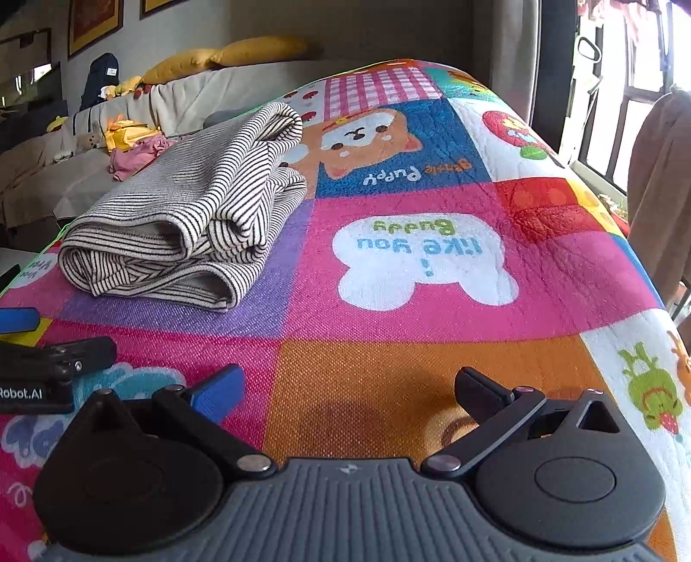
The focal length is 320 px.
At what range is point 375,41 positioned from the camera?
1.050 m

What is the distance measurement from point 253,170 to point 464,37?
1.349 m

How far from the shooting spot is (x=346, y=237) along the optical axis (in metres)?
0.270

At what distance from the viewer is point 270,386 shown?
15.2 centimetres

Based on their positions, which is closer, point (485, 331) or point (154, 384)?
point (154, 384)

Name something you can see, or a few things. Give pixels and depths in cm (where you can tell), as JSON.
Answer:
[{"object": "mat", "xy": [388, 389], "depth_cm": 15.3}, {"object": "window", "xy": [626, 87]}]

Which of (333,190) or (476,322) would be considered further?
(333,190)

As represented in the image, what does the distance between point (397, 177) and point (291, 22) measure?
1328 mm

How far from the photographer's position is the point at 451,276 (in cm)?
22.9

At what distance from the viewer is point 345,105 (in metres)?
0.453

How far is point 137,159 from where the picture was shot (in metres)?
0.753

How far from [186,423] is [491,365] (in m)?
0.155

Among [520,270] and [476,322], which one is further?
[520,270]

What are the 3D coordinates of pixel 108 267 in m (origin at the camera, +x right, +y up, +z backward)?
(-0.165, 0.017, -0.176)

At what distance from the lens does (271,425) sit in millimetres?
136

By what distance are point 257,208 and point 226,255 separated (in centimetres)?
3.6

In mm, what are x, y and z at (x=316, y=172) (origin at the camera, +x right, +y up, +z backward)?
(-39, 144, -366)

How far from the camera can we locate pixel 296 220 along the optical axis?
292mm
